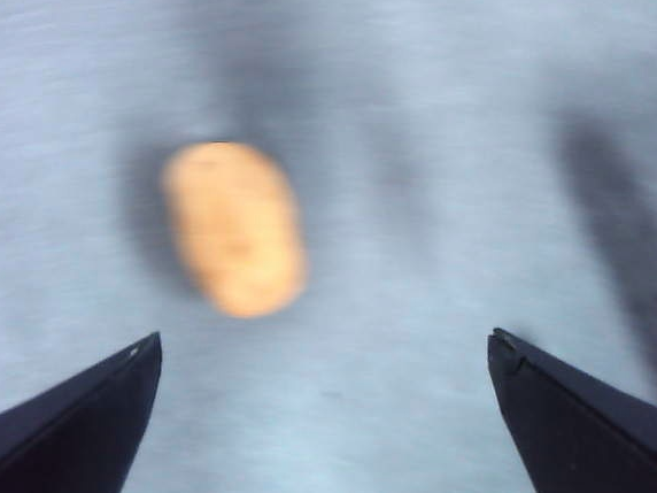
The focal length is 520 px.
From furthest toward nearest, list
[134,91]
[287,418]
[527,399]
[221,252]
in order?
[134,91]
[287,418]
[221,252]
[527,399]

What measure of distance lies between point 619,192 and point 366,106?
6.79 inches

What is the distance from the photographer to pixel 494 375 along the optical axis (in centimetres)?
10.9

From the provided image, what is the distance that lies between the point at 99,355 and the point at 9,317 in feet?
0.173

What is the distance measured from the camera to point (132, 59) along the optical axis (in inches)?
12.52

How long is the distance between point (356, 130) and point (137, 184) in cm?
13.6

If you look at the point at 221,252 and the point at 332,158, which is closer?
the point at 221,252

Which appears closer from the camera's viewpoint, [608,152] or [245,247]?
[245,247]

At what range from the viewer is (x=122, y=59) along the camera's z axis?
317 millimetres

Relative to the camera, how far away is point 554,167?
33.7cm

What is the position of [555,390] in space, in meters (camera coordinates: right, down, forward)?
(0.038, 0.024, 0.088)

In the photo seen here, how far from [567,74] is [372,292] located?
0.651ft

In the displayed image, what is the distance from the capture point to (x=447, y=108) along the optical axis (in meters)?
0.336

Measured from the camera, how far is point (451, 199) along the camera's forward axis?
0.327m

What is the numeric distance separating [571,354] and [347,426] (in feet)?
0.469

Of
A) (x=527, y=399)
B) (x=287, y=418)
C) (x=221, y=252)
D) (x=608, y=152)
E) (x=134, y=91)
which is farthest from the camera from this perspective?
(x=608, y=152)

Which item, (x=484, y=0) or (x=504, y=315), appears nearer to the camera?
(x=504, y=315)

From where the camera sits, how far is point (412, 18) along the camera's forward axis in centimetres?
34.4

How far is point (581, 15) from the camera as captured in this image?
358mm

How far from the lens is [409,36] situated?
13.46 inches

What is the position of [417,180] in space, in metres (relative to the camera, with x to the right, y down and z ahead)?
(0.056, -0.041, 0.326)

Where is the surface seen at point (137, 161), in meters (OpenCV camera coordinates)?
(-0.113, -0.050, 0.308)

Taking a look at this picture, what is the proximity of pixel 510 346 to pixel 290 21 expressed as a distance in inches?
11.33
